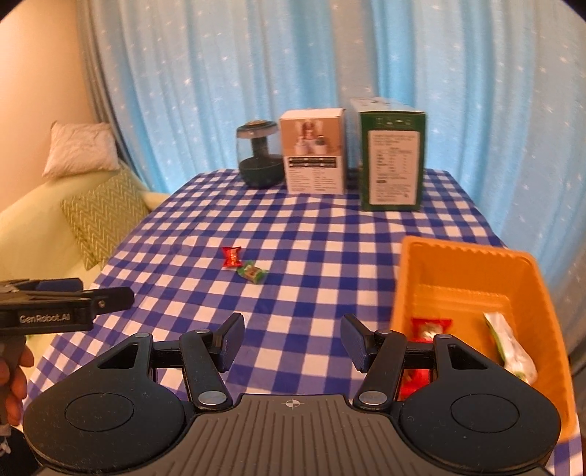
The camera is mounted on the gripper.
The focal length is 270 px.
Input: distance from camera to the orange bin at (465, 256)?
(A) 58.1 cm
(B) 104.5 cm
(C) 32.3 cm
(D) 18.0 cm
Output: (C)
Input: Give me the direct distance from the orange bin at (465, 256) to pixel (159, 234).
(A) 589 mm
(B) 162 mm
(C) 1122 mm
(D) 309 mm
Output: (A)
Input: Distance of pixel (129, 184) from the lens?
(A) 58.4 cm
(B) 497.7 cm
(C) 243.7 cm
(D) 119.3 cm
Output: (D)
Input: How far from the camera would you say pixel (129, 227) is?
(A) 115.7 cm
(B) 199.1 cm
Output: (A)
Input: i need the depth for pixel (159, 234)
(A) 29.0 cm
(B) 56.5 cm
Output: (B)
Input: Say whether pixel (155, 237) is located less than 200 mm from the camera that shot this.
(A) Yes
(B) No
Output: (B)
